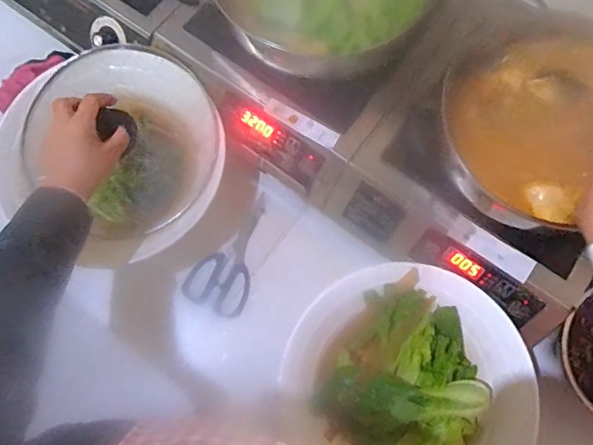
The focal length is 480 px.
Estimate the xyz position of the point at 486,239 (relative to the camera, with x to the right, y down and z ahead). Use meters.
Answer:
(0.238, 0.021, 0.599)

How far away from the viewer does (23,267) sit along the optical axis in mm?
467

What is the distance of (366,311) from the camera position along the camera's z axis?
60.6cm

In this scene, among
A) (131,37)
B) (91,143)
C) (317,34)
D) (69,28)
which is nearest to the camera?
(91,143)

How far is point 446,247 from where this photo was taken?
2.023 ft

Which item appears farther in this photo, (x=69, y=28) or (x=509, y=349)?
(x=69, y=28)

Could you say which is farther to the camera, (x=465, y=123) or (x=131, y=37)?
(x=131, y=37)

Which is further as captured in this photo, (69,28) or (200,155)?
(69,28)

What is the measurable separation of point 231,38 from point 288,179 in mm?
207

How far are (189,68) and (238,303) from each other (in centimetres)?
33.6

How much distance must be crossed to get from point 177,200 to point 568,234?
0.486m

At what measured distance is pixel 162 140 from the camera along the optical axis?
0.673 meters

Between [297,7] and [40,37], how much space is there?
0.576m

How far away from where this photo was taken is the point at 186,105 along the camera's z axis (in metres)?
0.664

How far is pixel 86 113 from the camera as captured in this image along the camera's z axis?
0.552 metres

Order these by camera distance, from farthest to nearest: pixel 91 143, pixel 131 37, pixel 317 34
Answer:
pixel 131 37 > pixel 317 34 > pixel 91 143

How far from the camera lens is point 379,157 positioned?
2.026ft

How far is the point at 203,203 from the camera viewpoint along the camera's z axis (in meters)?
0.629

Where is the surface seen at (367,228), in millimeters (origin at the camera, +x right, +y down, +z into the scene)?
(99, 9, 666)

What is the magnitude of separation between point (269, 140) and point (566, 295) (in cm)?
42.6

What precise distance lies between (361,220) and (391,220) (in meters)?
0.044

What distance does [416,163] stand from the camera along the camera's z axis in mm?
587

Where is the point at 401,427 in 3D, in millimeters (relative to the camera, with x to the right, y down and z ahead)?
(126, 244, 572)
